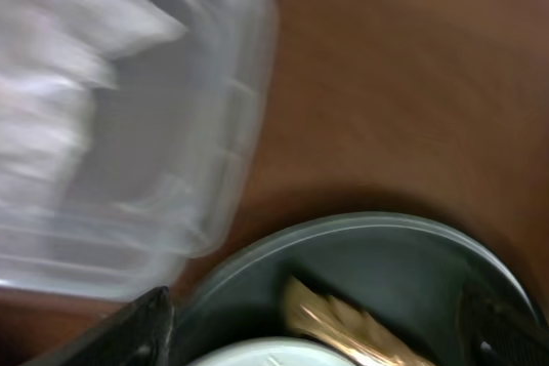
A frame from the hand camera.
### If the image were mistakenly rotated 180 degrees, which side of centre would the round tray at column 392, row 261 land on, left or right?
left

### Dragging the round tray at column 392, row 261 to the left in the image: away from the centre or toward the centre?
toward the centre

